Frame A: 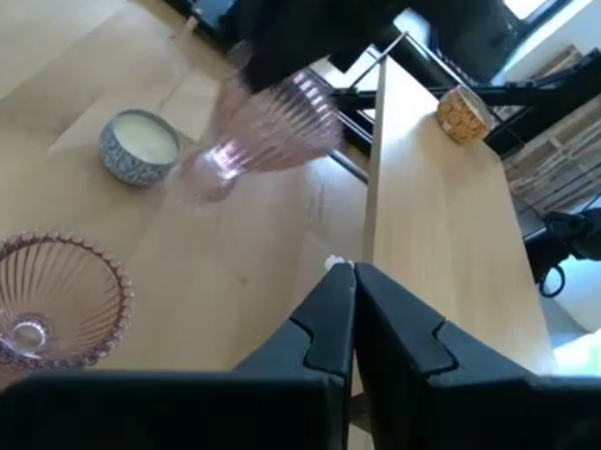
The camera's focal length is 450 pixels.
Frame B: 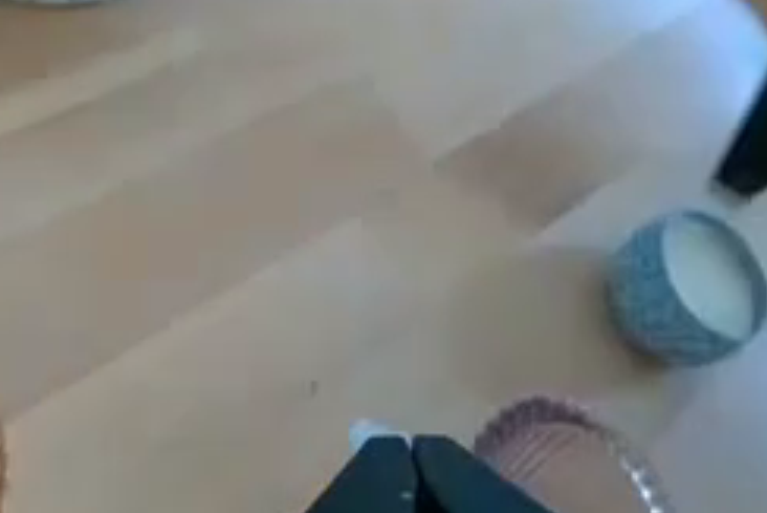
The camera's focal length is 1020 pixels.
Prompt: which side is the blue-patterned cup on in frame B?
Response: right

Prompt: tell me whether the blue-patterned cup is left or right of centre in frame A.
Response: left

